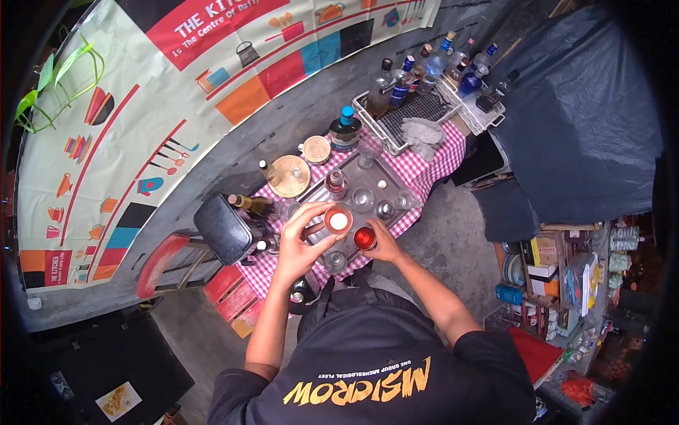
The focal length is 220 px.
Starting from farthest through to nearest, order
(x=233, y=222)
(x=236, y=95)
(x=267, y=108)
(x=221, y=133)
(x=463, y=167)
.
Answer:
(x=463, y=167), (x=233, y=222), (x=267, y=108), (x=221, y=133), (x=236, y=95)

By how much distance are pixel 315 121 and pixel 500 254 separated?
189.8cm

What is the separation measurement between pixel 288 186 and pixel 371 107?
427 mm

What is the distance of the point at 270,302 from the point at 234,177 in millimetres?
475

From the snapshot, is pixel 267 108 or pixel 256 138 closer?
pixel 267 108

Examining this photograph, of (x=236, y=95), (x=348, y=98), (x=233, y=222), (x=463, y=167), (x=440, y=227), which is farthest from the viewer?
(x=440, y=227)

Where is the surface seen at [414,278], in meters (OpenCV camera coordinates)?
(0.202, 0.193, 0.531)

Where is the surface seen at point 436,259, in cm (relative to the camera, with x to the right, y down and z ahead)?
(76.5, 41.7, 152.9)

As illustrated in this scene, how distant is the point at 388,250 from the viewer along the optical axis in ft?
2.10

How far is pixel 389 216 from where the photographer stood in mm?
812

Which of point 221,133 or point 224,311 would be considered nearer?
point 221,133

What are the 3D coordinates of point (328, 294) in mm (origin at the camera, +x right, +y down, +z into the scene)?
(-24, 227, 527)

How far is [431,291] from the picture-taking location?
46.3 centimetres

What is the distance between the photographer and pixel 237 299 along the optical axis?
3.392 ft

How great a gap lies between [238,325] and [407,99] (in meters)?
1.44

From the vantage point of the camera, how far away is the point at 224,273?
3.441ft

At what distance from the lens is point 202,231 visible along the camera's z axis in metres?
0.55

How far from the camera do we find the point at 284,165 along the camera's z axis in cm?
78.3

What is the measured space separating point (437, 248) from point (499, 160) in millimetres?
808

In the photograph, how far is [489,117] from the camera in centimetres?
82.6

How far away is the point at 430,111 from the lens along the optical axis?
81.1cm

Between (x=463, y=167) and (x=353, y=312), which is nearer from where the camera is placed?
(x=353, y=312)

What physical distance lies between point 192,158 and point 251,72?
0.817ft
